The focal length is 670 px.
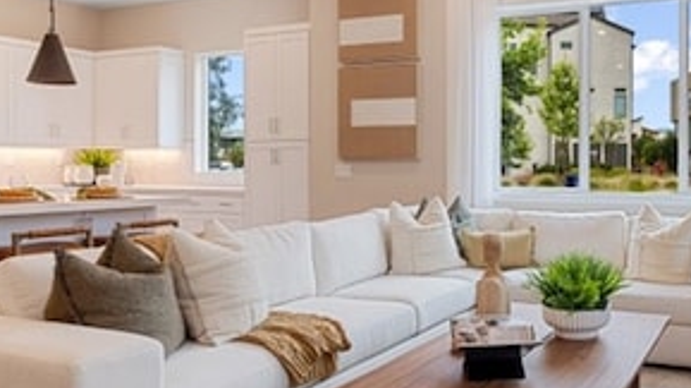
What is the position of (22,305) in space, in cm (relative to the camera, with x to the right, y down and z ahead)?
(-100, 36, 250)

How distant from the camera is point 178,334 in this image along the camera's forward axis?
2.62 m

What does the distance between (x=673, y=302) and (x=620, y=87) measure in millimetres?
1983

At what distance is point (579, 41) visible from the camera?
483 centimetres

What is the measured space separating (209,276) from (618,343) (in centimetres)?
161

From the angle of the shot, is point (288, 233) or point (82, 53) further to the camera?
point (82, 53)

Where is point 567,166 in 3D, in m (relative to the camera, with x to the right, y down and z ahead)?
(1.73, -0.21, 4.94)

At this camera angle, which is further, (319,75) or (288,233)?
(319,75)

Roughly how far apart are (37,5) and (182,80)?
1.61 m

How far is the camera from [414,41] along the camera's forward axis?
17.8 feet

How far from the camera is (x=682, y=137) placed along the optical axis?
4402mm

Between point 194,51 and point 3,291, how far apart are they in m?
5.45

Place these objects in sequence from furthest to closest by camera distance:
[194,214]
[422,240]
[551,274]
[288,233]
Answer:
1. [194,214]
2. [422,240]
3. [288,233]
4. [551,274]

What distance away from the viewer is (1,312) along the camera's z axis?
2.52 meters

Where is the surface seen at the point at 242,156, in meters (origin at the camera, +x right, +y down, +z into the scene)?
(-0.99, -0.39, 7.42)

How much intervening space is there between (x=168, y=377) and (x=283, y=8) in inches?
207

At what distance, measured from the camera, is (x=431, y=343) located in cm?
270

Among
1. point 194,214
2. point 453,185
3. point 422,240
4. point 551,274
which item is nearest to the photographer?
point 551,274

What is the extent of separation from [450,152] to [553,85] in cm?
97

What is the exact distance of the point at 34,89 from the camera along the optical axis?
752cm

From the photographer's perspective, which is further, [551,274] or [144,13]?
[144,13]

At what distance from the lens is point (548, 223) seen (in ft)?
14.1

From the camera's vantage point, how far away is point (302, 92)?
6295mm
